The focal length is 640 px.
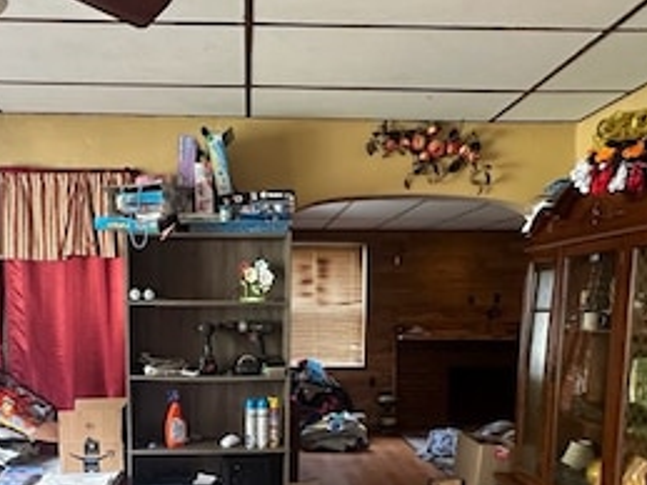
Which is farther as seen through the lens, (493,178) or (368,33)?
(493,178)

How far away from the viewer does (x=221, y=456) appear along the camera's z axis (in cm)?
277

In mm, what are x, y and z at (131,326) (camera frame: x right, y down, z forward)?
(-888, 394, 2801)

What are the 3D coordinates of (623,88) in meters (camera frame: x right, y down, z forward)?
(1.24, -0.60, 3.03)

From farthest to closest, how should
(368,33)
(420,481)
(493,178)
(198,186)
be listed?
(420,481) > (493,178) > (198,186) > (368,33)

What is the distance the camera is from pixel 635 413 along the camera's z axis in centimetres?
224

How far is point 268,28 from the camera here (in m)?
2.30

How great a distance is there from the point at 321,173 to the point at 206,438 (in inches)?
56.5

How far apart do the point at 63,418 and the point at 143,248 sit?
0.86 m

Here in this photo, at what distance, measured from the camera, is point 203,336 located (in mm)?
3033

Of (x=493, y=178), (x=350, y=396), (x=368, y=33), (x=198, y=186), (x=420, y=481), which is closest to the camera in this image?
(x=368, y=33)

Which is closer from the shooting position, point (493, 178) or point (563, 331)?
point (563, 331)

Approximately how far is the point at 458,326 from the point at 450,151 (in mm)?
4549

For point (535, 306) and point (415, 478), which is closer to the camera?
point (535, 306)

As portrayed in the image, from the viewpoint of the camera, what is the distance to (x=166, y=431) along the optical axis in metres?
2.87

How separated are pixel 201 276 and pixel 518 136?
5.74 feet

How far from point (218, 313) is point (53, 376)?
2.93 ft

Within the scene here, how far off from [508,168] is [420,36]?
129cm

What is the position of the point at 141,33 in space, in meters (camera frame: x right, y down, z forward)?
(-0.64, -0.68, 2.31)

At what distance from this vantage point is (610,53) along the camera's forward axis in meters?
2.62

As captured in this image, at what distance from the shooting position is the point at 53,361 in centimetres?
301

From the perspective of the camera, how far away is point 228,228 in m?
2.89

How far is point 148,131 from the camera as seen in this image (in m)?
3.22
